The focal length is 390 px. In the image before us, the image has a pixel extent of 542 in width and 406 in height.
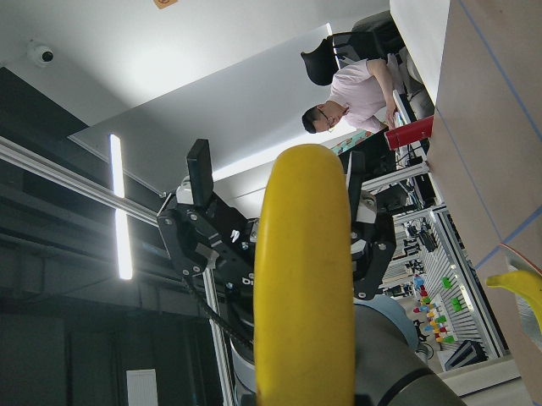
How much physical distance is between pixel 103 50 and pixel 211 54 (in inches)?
31.78

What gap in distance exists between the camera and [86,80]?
315.7cm

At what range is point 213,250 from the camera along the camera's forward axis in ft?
0.930

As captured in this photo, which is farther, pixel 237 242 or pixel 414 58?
pixel 414 58

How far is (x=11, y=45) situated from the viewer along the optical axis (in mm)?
2771

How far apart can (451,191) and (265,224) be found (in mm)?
1212

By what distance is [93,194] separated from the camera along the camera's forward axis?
100.9 cm

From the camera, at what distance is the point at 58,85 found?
123.78 inches

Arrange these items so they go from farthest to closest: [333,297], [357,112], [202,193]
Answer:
[357,112]
[202,193]
[333,297]

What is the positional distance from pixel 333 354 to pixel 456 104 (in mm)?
914

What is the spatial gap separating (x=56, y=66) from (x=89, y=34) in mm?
424

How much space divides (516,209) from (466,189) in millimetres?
302

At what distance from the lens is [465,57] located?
2.455ft

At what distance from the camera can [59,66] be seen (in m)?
2.996

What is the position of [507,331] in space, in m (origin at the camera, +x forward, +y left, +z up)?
(1.124, -0.683, -0.377)

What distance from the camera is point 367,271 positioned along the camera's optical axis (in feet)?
0.859

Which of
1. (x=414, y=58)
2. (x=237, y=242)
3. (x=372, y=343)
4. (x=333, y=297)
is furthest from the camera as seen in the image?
(x=414, y=58)

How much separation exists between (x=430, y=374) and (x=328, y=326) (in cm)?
22.7

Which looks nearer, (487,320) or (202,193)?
(202,193)

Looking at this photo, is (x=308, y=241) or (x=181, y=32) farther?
(x=181, y=32)

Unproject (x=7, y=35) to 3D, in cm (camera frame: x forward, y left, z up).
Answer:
(270.5, 184.0, 115.7)

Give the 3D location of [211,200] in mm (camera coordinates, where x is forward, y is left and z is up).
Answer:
(262, 40, 1)

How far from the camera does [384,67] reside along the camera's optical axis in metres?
2.275
